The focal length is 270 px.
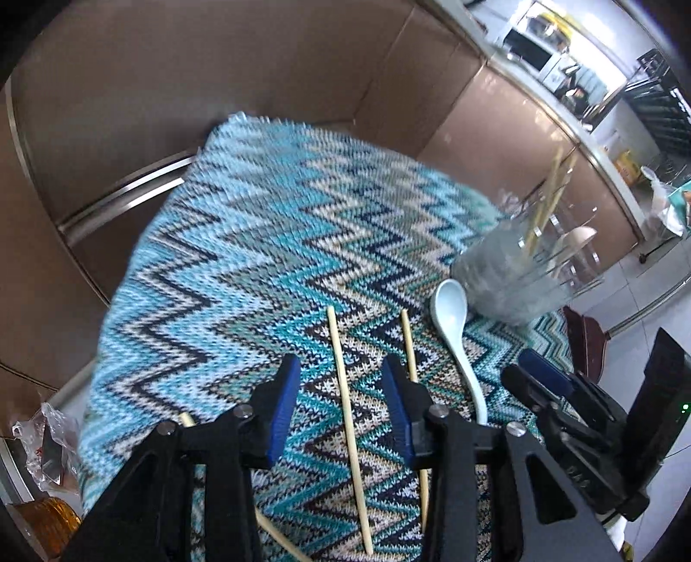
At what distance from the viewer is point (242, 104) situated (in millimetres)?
276

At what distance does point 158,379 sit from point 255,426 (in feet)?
0.36

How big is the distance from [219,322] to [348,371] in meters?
0.10

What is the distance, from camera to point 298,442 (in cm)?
15.0

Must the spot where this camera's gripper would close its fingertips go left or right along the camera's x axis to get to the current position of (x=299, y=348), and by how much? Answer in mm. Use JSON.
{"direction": "left", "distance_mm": 30}

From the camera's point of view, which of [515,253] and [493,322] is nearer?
[515,253]

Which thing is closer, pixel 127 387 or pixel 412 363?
pixel 127 387

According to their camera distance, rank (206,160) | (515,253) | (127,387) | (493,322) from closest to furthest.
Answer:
(127,387) < (515,253) < (206,160) < (493,322)

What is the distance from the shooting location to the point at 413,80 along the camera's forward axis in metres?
0.49

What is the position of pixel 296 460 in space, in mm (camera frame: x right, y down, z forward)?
(-29, 108, 143)

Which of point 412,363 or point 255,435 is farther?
point 412,363

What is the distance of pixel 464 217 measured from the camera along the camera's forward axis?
34.8 centimetres

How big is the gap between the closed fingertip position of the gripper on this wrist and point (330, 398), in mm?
57

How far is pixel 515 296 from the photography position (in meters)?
0.22

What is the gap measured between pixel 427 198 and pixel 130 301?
0.35m

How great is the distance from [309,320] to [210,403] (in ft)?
0.31

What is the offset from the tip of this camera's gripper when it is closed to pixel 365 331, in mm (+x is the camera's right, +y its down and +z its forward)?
(19, -4, 76)

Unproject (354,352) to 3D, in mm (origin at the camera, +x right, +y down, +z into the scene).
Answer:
(10, 46, 194)

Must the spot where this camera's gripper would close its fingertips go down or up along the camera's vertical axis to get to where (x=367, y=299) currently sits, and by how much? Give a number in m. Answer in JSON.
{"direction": "up", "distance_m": 0.028}

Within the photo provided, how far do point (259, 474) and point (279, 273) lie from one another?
0.15m

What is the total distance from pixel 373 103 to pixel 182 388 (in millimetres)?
615

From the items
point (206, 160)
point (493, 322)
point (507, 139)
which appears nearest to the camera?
point (206, 160)

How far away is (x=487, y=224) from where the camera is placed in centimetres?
37.1

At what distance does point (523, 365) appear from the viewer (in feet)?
0.58

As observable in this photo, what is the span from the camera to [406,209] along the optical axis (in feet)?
0.99

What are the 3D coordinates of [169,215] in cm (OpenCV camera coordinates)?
(-15.1, -6.7, 19.0)

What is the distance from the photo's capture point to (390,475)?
156mm
